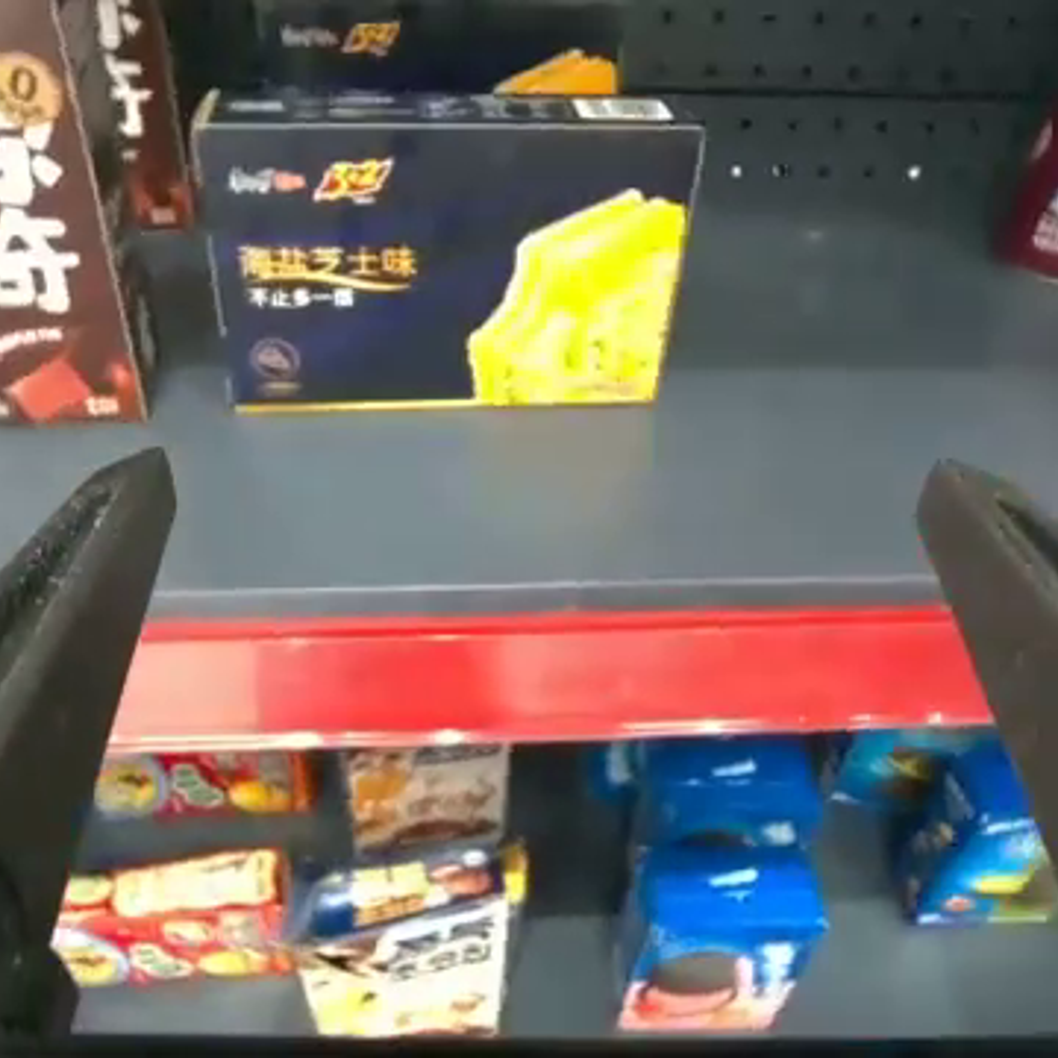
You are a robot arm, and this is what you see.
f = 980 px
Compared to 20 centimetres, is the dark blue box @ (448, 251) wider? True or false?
false
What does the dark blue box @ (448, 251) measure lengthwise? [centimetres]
Around 15.7 centimetres long.
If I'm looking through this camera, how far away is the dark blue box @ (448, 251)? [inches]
Somewhere near 12.5 inches.
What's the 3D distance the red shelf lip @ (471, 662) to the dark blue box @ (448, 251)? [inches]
Best guess: 5.3 inches.
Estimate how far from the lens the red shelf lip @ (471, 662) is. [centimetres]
Depth: 28.8 centimetres.
